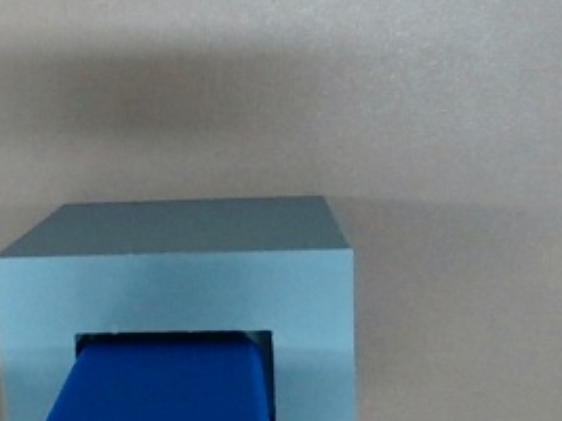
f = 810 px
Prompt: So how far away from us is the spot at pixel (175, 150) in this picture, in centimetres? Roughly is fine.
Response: The spot at pixel (175, 150) sits about 27cm away.

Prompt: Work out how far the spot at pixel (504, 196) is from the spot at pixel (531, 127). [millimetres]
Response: I'd say 25mm.

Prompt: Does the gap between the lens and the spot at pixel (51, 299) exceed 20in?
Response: No.

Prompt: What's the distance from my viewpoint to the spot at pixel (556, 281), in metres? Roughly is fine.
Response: 0.28m from the camera.

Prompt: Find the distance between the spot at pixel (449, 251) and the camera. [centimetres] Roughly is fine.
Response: Maybe 28cm.

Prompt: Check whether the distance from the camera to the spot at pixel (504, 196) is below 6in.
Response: No.

